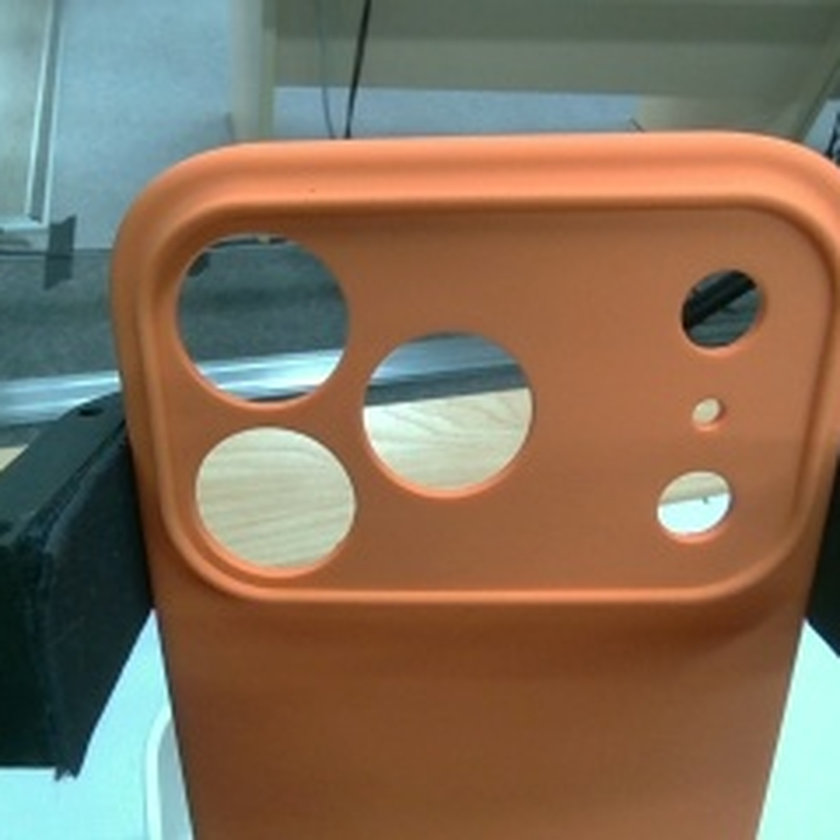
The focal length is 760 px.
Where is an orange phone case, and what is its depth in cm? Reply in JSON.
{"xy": [505, 677], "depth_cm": 8.2}
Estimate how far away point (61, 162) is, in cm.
172.6
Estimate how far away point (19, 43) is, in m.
2.10
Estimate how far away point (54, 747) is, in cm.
6.6
